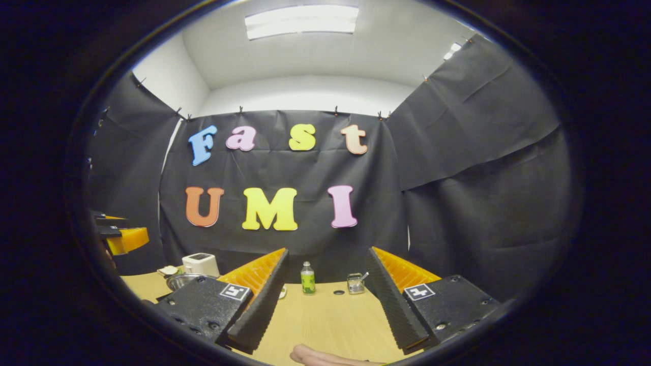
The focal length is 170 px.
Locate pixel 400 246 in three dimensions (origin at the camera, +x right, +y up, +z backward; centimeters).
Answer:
(49.2, -45.8, -95.5)

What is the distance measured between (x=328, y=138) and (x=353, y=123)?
0.294m

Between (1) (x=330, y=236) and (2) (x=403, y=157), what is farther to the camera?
(2) (x=403, y=157)

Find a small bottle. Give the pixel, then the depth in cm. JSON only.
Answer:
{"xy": [307, 277], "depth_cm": 61.8}

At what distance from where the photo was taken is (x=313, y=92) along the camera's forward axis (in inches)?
68.42

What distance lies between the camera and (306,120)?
123.9 cm

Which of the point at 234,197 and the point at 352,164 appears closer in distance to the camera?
the point at 234,197

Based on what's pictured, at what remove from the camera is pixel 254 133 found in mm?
1096

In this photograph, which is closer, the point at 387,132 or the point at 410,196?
the point at 410,196

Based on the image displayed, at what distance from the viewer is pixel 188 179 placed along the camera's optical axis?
2.698ft

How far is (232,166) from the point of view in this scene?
3.226ft

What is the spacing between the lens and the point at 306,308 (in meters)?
0.480

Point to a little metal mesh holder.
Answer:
[355,284]

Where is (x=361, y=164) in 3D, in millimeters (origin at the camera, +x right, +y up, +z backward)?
(247, 181, -1138)

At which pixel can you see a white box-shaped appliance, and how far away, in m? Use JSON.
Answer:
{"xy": [200, 264], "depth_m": 0.508}

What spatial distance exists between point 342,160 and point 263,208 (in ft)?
2.139

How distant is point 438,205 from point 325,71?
241.5 cm

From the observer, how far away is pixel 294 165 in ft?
3.595

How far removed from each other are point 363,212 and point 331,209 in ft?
0.714

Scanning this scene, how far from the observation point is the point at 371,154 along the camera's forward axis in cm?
116.4
